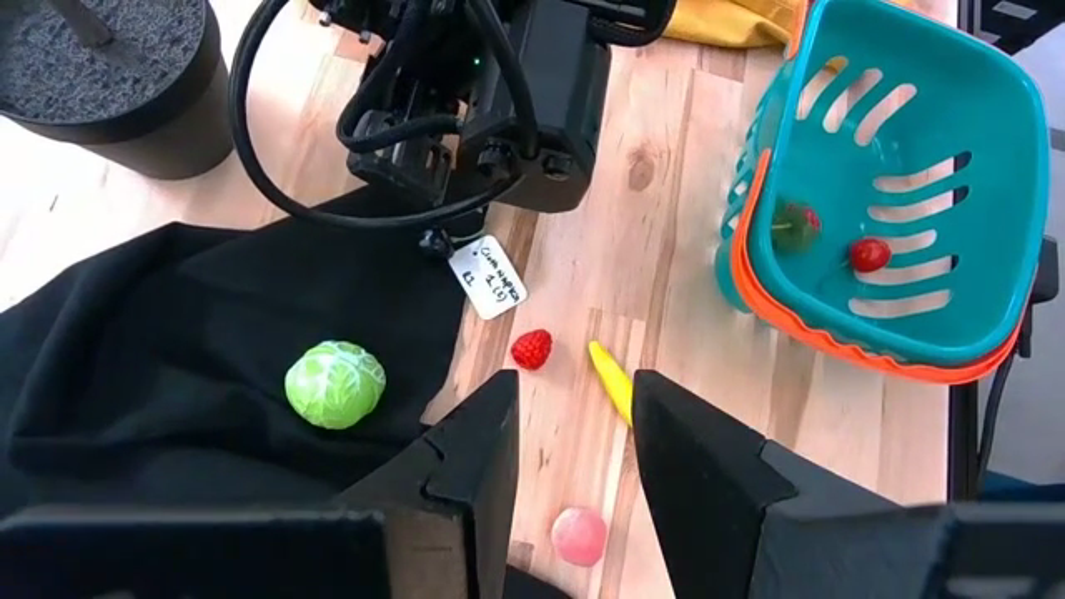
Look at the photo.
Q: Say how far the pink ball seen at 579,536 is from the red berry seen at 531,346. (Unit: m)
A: I'd say 0.115 m.
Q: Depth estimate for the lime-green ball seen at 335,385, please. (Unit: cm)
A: Looks like 28.9 cm.
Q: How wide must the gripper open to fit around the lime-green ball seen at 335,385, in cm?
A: 4.7 cm
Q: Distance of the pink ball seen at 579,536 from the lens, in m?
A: I'd say 0.315 m.
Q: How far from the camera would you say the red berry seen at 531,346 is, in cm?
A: Roughly 33.7 cm from the viewpoint.
